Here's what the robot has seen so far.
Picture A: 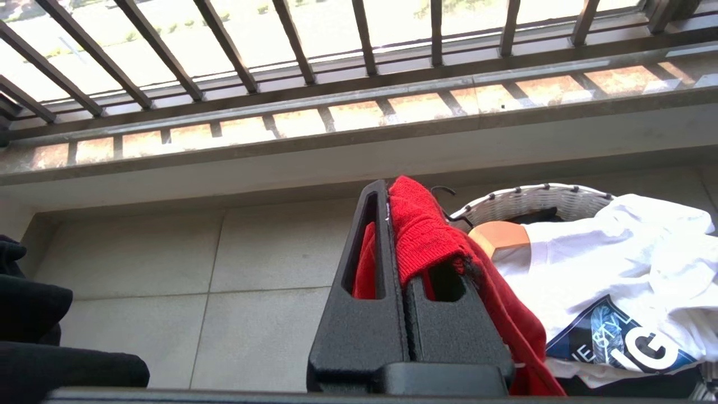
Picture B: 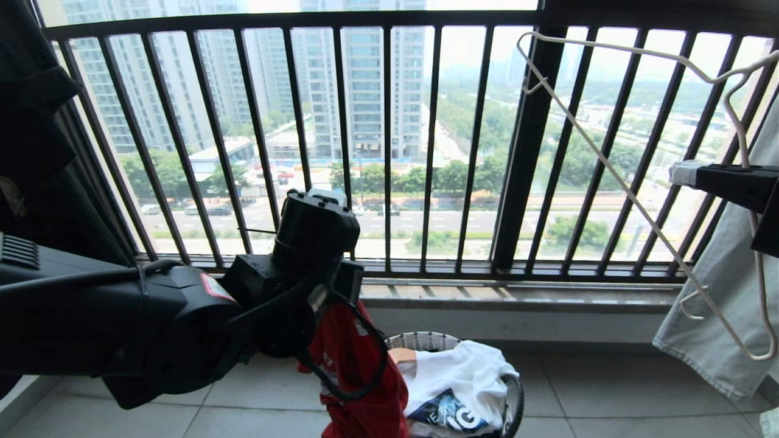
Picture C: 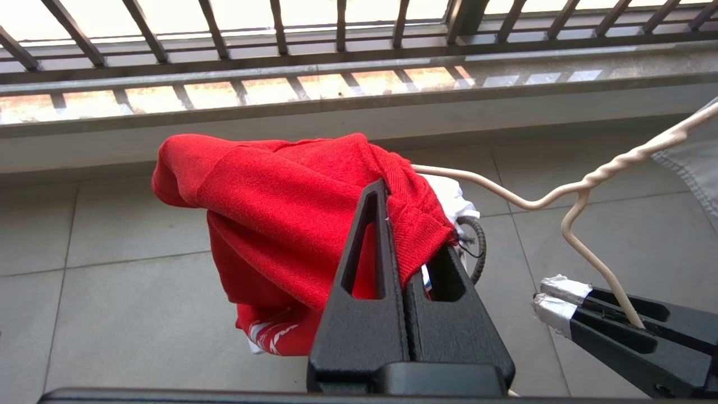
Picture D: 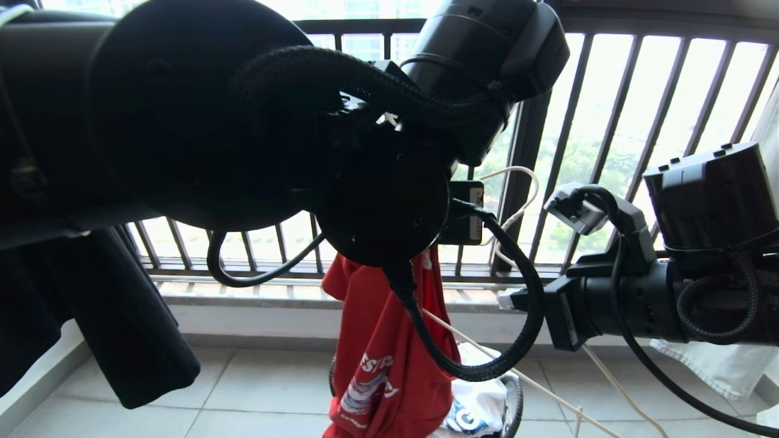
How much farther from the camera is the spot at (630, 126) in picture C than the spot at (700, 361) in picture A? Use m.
0.752 m

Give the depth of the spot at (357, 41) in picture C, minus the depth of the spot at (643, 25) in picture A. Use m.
0.173 m

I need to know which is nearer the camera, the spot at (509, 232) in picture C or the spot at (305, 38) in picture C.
the spot at (305, 38) in picture C

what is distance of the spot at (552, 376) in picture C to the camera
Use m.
0.885 m

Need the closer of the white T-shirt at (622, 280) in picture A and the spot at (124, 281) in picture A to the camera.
the white T-shirt at (622, 280) in picture A

